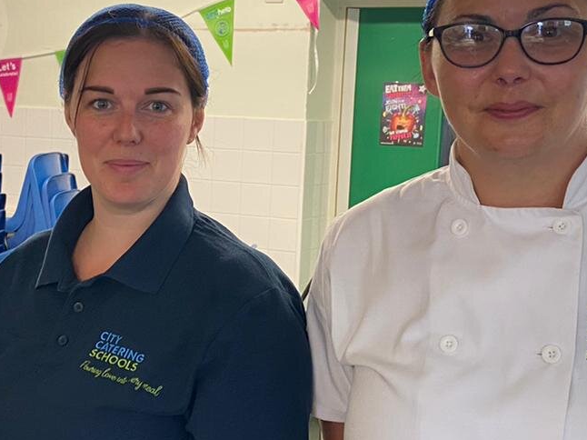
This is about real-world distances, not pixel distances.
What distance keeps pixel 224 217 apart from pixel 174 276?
4724 mm

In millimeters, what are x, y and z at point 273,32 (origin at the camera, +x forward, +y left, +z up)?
(5868, 111, 1027)

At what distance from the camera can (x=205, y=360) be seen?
1.33 m

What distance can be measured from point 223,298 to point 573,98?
19.1 inches

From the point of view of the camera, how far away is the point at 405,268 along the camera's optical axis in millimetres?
1368

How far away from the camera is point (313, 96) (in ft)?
19.5

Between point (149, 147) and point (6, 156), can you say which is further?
point (6, 156)

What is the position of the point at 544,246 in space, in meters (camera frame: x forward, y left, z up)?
(1.31, -0.30, -0.03)

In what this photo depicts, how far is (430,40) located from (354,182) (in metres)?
4.81

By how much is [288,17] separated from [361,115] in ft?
2.29

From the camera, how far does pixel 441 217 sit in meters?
1.39

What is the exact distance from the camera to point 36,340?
1.41 meters

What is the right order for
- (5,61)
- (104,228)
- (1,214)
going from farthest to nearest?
(5,61)
(1,214)
(104,228)

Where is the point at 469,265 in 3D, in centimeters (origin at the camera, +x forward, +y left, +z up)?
(133, -21, -5)

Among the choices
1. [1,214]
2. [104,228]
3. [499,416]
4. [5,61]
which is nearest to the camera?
[499,416]

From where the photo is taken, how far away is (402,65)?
6.00m

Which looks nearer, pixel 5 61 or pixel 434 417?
pixel 434 417

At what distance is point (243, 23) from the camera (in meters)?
5.93

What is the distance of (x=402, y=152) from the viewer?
6.05 m

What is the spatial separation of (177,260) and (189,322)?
0.09 m

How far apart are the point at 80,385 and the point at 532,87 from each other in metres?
0.66

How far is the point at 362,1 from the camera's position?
596 centimetres
